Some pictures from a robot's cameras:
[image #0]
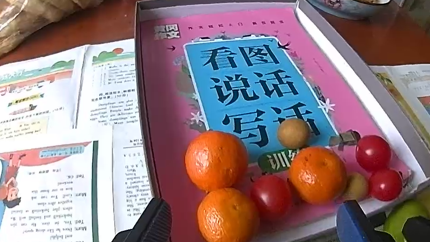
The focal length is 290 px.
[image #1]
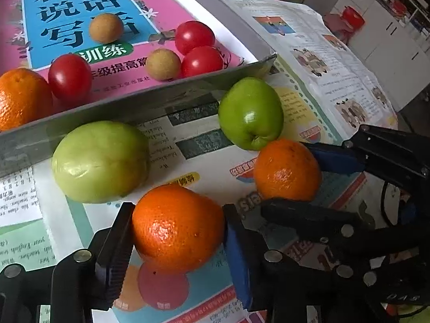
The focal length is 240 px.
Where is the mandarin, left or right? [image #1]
right
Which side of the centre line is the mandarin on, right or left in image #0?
right
